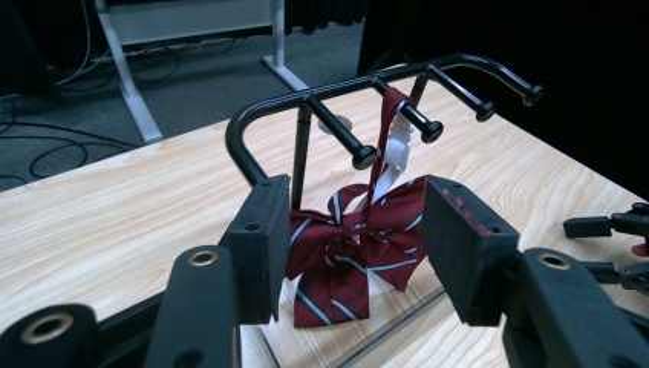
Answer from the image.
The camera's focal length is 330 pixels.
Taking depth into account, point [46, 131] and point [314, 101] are 157.1 centimetres apart.
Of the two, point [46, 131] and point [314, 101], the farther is point [46, 131].
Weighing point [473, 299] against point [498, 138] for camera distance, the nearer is point [473, 299].
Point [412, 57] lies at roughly 138.5 centimetres from the camera.
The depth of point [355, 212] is 24.2 centimetres.
